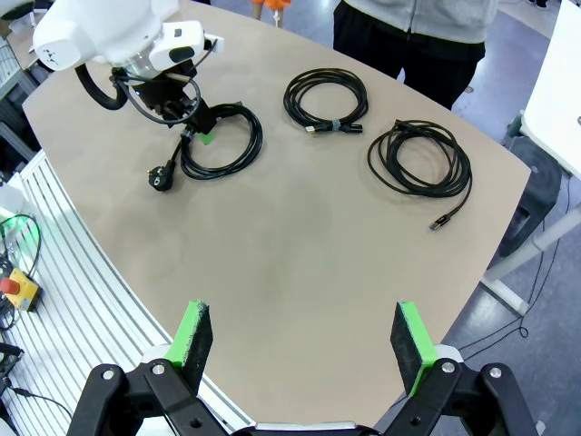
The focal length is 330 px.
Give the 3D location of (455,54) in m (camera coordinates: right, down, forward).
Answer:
(0.387, -0.408, 0.632)

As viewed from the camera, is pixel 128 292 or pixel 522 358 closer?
pixel 128 292

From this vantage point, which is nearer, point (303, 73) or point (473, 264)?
point (473, 264)

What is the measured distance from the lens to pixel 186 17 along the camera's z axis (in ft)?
2.485

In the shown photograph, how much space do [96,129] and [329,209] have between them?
533 millimetres

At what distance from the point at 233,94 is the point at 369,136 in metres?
0.276

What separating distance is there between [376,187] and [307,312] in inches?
8.48

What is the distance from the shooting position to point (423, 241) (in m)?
0.450

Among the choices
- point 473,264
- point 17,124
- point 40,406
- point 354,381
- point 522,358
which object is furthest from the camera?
point 17,124

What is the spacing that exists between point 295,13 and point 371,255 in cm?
241.7

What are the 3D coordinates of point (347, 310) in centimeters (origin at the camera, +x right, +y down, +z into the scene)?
(7.4, 11.0, 42.2)

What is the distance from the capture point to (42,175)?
78.8 centimetres

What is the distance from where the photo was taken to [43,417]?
0.508 metres

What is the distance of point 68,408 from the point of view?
20.41 inches

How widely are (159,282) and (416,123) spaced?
49.8 cm

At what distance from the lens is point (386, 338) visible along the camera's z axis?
0.402m

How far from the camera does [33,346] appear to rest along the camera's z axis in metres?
0.578

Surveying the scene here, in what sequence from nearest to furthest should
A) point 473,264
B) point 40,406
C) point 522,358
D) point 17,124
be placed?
point 473,264
point 40,406
point 522,358
point 17,124

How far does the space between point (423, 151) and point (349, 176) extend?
0.139 metres

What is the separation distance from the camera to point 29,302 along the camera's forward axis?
59.6 cm

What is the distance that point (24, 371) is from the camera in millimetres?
553

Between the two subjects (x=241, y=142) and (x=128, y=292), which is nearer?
(x=241, y=142)

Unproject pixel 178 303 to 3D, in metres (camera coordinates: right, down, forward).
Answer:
(-0.162, 0.110, 0.445)
